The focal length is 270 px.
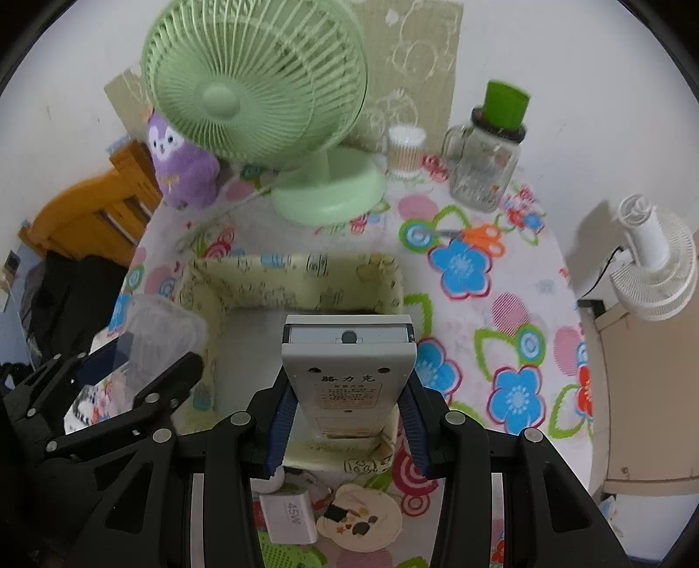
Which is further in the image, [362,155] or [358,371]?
[362,155]

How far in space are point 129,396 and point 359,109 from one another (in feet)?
0.921

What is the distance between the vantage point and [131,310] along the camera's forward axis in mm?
151

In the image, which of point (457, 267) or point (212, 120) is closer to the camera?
point (212, 120)

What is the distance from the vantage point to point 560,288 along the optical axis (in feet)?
0.923

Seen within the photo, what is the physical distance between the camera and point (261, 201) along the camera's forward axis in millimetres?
386

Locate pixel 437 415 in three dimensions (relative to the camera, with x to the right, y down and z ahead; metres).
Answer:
(0.029, 0.038, 0.079)

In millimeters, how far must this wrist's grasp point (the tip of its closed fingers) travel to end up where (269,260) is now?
127

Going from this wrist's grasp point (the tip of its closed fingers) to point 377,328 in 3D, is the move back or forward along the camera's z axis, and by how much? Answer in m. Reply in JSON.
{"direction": "back", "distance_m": 0.040}

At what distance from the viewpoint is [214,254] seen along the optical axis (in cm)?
35.1

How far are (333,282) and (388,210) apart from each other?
0.178 metres

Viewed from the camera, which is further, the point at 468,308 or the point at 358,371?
the point at 468,308

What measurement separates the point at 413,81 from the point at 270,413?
435 millimetres

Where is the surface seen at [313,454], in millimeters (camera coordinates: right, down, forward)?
(-22, 102, 155)

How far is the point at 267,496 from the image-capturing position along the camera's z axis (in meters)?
0.195

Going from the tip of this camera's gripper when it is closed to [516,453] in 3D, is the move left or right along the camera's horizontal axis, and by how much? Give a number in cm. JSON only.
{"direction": "right", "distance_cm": 5.0}

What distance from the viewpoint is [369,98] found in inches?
12.90

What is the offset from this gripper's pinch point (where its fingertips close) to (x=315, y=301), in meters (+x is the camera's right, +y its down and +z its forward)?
(-0.032, -0.034, 0.131)

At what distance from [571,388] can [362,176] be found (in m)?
0.400

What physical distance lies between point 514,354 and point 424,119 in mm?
370

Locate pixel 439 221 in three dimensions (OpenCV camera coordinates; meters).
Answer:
(0.125, -0.105, 0.340)

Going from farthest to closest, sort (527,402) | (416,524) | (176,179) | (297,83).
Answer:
(176,179), (527,402), (416,524), (297,83)

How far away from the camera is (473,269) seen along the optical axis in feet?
0.997

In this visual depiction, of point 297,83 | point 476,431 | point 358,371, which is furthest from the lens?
point 297,83

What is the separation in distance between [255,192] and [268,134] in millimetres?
223

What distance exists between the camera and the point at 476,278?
0.299m

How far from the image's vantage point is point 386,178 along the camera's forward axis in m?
0.384
